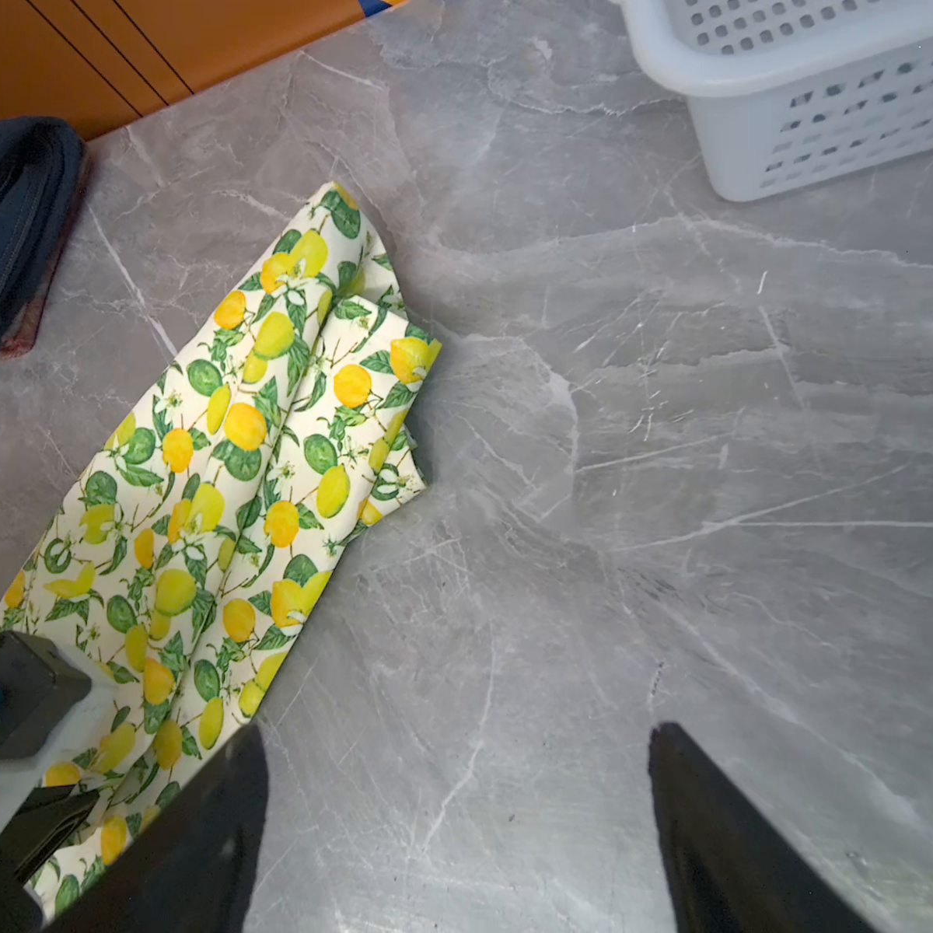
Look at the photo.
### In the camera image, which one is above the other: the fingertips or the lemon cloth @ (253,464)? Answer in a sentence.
The lemon cloth @ (253,464) appears above the fingertips in the camera image.

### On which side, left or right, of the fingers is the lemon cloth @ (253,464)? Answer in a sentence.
Horizontally, the lemon cloth @ (253,464) is offset from the gripper to the left.

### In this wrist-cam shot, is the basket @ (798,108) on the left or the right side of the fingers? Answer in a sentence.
The basket @ (798,108) lies to the gripper's right.

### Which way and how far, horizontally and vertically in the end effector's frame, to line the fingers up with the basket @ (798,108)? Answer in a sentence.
To line the gripper up with the basket @ (798,108) in its own frame, it should move 12.6 centimeters to the right and 10.6 centimeters up.

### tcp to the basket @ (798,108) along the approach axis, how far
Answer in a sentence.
Along the gripper's pointing direction, the basket @ (798,108) lies ahead of the fingertips by 15.9 centimeters.

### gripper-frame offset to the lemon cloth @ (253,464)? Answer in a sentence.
The fingertips will meet the lemon cloth @ (253,464) after a gripper-frame move of 10.4 centimeters to the left, 4.3 centimeters down and 18.4 centimeters forward.

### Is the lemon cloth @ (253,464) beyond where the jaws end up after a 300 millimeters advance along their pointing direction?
No.

